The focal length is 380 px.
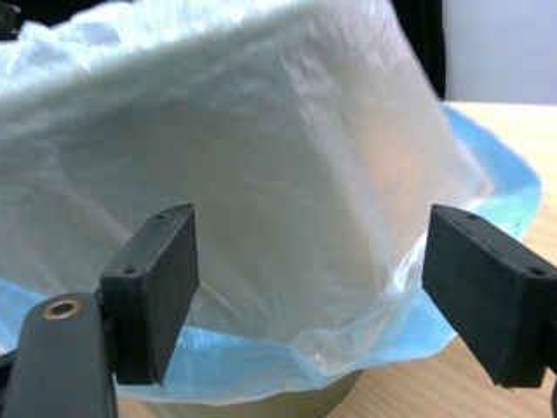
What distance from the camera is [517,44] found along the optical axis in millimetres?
1557

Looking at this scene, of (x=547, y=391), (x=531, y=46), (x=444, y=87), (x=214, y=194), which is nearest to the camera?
(x=214, y=194)

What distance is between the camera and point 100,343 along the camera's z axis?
0.202 feet

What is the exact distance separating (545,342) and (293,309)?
0.095 meters

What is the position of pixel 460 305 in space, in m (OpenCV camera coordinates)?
(0.044, 0.023, 0.091)

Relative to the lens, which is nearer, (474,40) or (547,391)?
(547,391)

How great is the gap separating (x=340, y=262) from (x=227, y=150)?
64mm

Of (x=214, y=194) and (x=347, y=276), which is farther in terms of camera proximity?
(x=347, y=276)

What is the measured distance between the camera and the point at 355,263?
0.506 feet

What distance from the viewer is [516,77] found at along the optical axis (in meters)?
1.621

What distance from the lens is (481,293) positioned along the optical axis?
8.3cm

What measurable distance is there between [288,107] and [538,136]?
390 millimetres

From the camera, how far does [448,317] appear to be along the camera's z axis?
96 millimetres

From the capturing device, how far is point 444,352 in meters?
0.219

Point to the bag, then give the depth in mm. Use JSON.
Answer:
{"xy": [241, 148], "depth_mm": 130}

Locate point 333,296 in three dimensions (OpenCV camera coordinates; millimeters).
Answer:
(23, 36, 156)

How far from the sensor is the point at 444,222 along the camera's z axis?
9.9 cm

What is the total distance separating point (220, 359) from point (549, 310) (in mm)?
116
